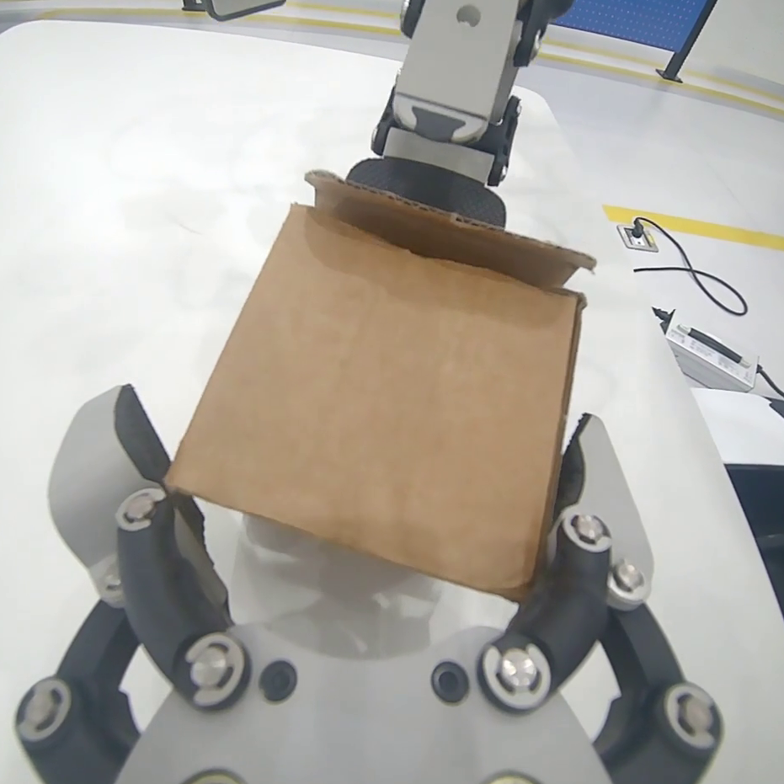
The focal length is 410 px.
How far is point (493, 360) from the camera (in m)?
0.10
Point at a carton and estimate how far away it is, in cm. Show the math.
Location: (395, 417)
Edges: (234, 327), (563, 432)
Size in the image = √((563 − 234)² + (432 − 327)²) = 345 px
Real size ≈ 8.7 cm
Distance = focal length × real size / size in the image = 410 × 8.7 / 345 = 10.3 cm
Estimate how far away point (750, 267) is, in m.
1.34
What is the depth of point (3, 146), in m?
0.27
